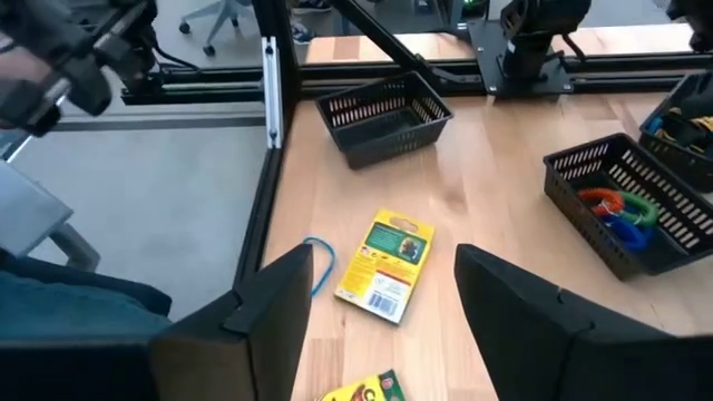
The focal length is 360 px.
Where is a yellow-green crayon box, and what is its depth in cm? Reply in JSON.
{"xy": [377, 283], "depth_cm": 37.1}
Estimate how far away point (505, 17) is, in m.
0.495
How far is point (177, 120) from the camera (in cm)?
183.6
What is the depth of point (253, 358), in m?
0.061
